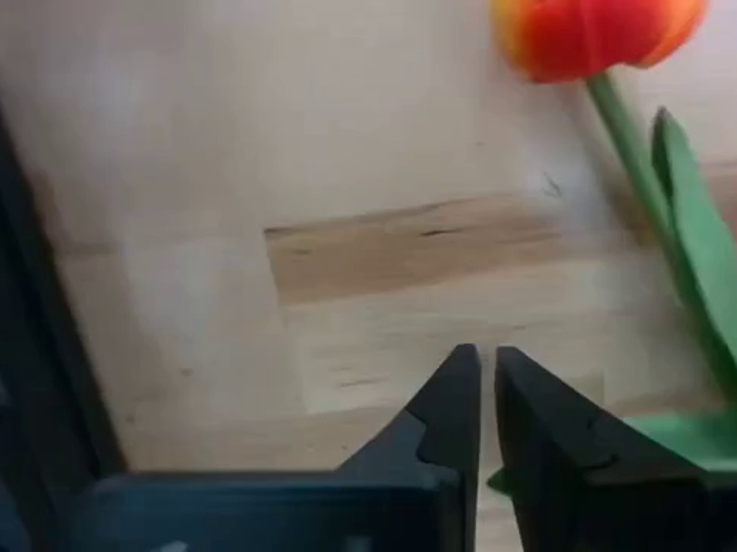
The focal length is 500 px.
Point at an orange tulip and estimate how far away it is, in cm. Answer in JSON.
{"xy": [564, 37], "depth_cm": 7.8}
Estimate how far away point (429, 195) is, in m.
0.098
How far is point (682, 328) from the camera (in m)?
0.107
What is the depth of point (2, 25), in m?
0.090
